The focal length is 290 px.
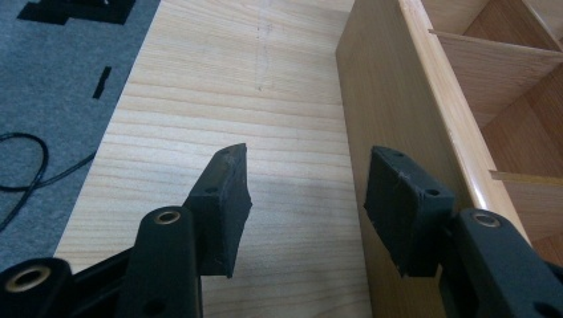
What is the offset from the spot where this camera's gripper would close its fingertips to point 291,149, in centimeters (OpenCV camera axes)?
(-0.4, -1.3, 5.5)

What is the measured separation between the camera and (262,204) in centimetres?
14.8

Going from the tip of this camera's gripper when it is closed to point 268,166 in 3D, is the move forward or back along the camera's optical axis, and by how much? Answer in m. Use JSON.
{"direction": "forward", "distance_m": 0.047}

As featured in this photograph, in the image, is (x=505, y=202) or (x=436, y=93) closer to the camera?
(x=505, y=202)

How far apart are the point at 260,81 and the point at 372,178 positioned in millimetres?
123

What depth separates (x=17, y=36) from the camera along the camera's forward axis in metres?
0.956

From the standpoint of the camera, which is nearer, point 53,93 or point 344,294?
point 344,294

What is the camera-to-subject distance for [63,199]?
714 millimetres

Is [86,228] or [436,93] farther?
[86,228]

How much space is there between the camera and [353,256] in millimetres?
141

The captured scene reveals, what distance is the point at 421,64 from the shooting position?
0.109m

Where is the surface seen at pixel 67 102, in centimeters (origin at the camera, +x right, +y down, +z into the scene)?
(-64.1, -17.0, 85.4)

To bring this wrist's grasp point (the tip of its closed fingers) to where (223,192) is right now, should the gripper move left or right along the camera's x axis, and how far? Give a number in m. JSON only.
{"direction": "left", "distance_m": 0.024}

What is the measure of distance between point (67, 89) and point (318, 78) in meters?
0.973

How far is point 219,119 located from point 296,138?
0.155ft

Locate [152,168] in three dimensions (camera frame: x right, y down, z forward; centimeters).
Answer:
(-6.7, 0.5, 14.8)

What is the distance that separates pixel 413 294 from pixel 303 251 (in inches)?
2.28

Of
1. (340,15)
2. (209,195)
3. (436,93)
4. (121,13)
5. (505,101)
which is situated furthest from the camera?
(121,13)

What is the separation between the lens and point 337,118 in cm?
18.7

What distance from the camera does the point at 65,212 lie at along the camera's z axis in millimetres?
701

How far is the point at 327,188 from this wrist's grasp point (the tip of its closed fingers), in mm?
49

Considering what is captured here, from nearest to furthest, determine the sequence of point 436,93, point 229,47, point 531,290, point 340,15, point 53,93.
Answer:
point 531,290 → point 436,93 → point 229,47 → point 340,15 → point 53,93

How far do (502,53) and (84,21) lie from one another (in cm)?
130.1

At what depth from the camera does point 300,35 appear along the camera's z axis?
0.747ft

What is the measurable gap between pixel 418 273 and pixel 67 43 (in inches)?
49.48

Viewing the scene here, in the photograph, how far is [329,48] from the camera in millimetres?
225

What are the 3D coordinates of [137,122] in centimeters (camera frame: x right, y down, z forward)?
(-8.1, -2.1, 16.1)
